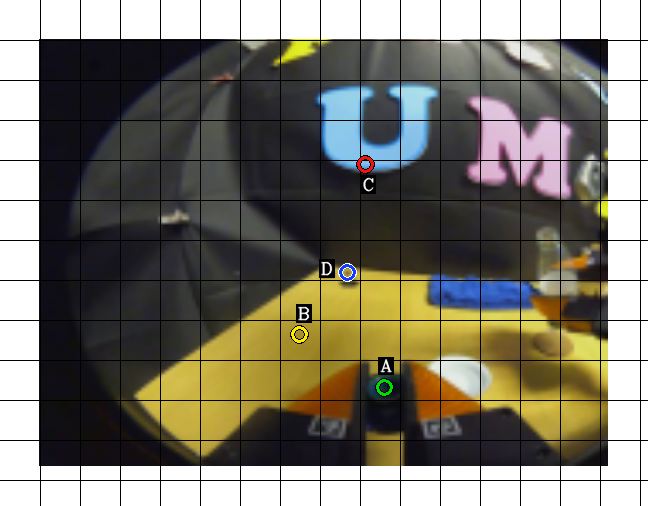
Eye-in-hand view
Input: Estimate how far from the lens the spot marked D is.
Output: Roughly 75.0 centimeters.
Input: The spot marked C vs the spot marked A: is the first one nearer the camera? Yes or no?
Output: No
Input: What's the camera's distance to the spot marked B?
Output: 38.9 centimeters, roughly.
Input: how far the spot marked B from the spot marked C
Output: ~50.2 centimeters
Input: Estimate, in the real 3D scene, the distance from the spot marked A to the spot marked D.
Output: Just about 64.8 centimeters.
